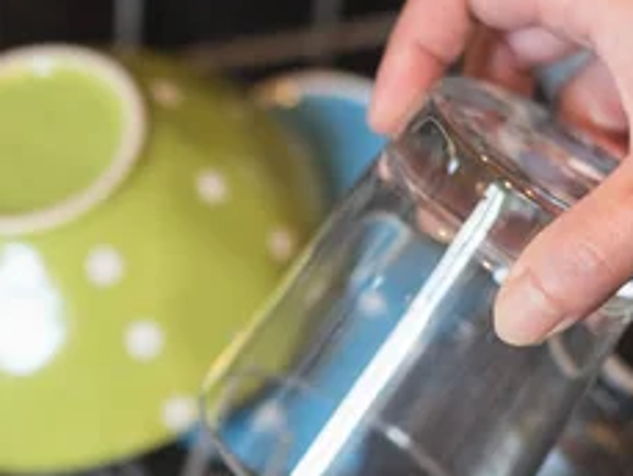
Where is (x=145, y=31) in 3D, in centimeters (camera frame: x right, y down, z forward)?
(-9, -11, 107)

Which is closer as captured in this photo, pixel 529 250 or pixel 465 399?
pixel 529 250

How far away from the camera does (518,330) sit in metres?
0.52

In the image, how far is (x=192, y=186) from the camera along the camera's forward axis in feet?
2.48

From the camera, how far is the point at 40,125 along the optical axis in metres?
0.79

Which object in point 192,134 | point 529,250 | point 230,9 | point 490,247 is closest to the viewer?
point 529,250

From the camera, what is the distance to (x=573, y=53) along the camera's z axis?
705 mm

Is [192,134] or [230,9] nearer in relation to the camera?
[192,134]

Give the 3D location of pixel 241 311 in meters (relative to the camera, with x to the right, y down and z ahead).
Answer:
(-0.03, 0.03, 0.76)

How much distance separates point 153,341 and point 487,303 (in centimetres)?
16

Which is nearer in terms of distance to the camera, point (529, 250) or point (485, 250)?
point (529, 250)

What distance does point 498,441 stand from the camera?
2.20ft

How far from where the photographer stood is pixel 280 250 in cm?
77

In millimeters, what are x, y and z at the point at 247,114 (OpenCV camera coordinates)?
(-29, -51, 811)

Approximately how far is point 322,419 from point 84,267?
0.12 m

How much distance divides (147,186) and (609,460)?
0.21 m

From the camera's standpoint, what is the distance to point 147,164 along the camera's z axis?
75 cm

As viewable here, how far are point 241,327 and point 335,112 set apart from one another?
0.15 meters

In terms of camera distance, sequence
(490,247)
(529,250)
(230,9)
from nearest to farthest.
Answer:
(529,250) → (490,247) → (230,9)

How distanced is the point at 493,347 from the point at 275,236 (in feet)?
0.48

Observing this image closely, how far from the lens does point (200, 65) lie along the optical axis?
0.92 m

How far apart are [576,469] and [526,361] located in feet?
0.15

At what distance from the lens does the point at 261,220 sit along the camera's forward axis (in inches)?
30.3
